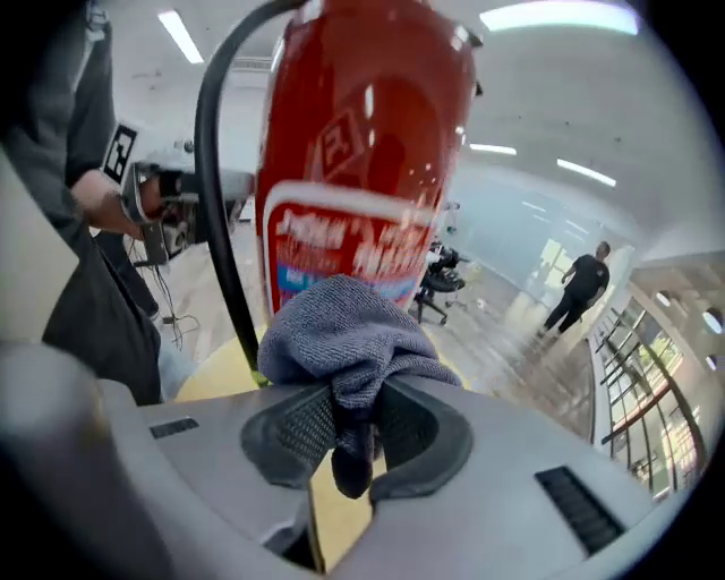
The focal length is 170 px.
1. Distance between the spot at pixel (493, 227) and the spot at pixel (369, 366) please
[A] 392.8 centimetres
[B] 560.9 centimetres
[B] 560.9 centimetres
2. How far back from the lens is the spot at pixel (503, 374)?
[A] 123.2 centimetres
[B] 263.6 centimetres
[A] 123.2 centimetres
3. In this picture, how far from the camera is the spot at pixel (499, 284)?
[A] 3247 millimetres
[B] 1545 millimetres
[A] 3247 millimetres
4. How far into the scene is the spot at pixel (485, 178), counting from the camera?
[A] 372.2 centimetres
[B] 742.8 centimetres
[A] 372.2 centimetres
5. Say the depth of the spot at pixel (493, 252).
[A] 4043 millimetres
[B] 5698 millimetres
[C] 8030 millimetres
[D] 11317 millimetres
[A] 4043 millimetres
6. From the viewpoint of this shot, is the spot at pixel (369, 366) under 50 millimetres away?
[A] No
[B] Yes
[A] No
